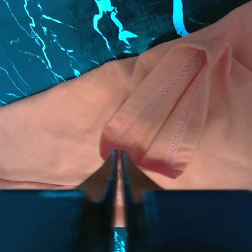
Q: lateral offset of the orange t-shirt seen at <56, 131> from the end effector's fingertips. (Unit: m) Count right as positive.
-0.070

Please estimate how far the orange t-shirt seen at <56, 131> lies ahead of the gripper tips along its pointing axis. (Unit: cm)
6.4

